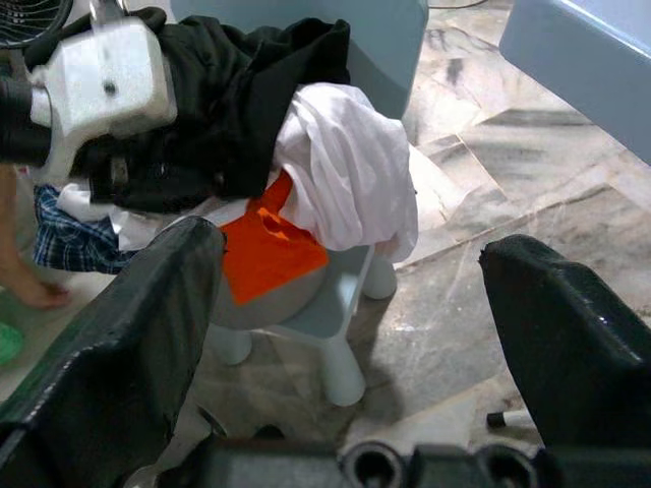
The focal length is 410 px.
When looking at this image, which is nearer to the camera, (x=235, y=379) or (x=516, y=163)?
(x=235, y=379)

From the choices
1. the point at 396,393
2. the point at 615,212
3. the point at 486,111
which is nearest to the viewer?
the point at 396,393

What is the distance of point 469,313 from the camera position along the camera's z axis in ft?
3.103

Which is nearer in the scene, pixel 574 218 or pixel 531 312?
pixel 531 312

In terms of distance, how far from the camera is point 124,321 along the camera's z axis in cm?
6.0

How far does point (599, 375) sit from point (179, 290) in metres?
0.069

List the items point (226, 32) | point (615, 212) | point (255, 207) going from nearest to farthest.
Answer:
point (255, 207) < point (226, 32) < point (615, 212)

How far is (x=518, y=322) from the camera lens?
86 mm

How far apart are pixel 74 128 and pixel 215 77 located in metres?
0.214

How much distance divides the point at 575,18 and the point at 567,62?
0.066 feet

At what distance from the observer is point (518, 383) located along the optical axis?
8.5 centimetres

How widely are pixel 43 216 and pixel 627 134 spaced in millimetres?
463

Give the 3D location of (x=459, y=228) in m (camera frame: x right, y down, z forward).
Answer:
(0.351, -0.037, 1.090)

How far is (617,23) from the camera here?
0.200 meters

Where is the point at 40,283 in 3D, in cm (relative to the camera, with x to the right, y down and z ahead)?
(-75.4, 10.8, 109.9)

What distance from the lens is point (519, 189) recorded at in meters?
1.147

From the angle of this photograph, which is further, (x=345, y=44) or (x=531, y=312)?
(x=345, y=44)

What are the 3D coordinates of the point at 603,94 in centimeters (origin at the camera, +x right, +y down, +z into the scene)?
(13.4, -7.1, 19.9)

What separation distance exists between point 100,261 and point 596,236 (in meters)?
1.095

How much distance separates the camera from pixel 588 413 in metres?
0.066

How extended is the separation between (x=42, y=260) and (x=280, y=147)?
26.9 centimetres

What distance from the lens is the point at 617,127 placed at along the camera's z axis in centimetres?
19.7

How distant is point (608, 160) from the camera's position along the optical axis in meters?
1.176
